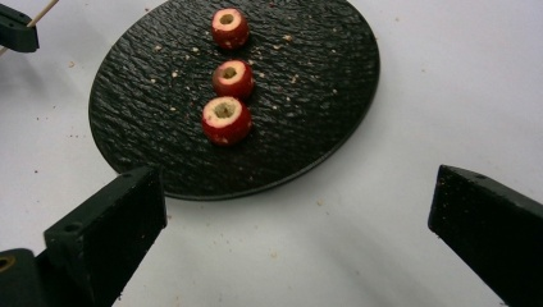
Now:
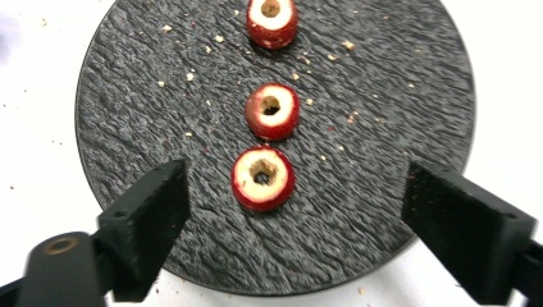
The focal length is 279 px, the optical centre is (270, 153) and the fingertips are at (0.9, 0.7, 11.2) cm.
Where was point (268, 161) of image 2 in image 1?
[228, 103]
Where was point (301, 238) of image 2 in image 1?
[259, 158]
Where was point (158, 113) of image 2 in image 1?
[150, 99]
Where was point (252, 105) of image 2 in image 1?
[216, 74]
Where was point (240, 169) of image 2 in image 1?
[206, 110]
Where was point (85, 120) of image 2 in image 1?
[96, 105]
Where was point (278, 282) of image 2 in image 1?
[240, 186]
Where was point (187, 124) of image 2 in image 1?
[172, 103]
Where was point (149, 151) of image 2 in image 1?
[142, 123]
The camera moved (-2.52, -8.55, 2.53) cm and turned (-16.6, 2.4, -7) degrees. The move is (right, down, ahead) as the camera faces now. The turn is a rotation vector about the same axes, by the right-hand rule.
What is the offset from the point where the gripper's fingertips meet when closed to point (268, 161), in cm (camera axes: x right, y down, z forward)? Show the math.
In image 1: (228, 103)
Lens distortion: small
Corrected for the turn = (228, 103) rotated by (16.6, -2.4, 7) degrees = (223, 5)
Shift in y = 5 − 161 = -156 px
Pixels from centre = 5 − 153 = -148 px
Depth = (focal length × move down − pixels from centre × move ahead) ÷ shift = (279 × (-8.55) − (-148) × 2.53) ÷ (-156) = (-2385.45 − (-374.44)) ÷ (-156) = -2011.01 ÷ (-156) = 12.9 cm
Right of the camera = (x − centre x) × depth ÷ focal length = (268 − 270) × 12.9 ÷ 279 = -0.1 cm
Down from the camera = (y − centre y) × depth ÷ focal length = (161 − 153) × 12.9 ÷ 279 = 0.4 cm
Offset = (right, down, depth) − fingertips = (-0.1, 0.4, 12.9) − (0.9, 0.7, 11.2) = (-1.0, -0.3, 1.7) cm
If I closed now, would that point be between the fingertips? no
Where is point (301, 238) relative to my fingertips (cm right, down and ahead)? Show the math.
In image 1: (259, 158)
Lens distortion: small
Corrected for the turn = (259, 158) rotated by (16.6, -2.4, 7) degrees = (251, 73)
Shift in y = 73 − 238 = -165 px
Pixels from centre = 73 − 153 = -80 px
Depth = (focal length × move down − pixels from centre × move ahead) ÷ shift = (279 × (-8.55) − (-80) × 2.53) ÷ (-165) = (-2385.45 − (-202.4)) ÷ (-165) = -2183.05 ÷ (-165) = 13.2 cm
Right of the camera = (x − centre x) × depth ÷ focal length = (301 − 270) × 13.2 ÷ 279 = 1.5 cm
Down from the camera = (y − centre y) × depth ÷ focal length = (238 − 153) × 13.2 ÷ 279 = 4.0 cm
Offset = (right, down, depth) − fingertips = (1.5, 4.0, 13.2) − (0.9, 0.7, 11.2) = (0.6, 3.3, 2.0) cm
If I closed now, would that point be between the fingertips? no
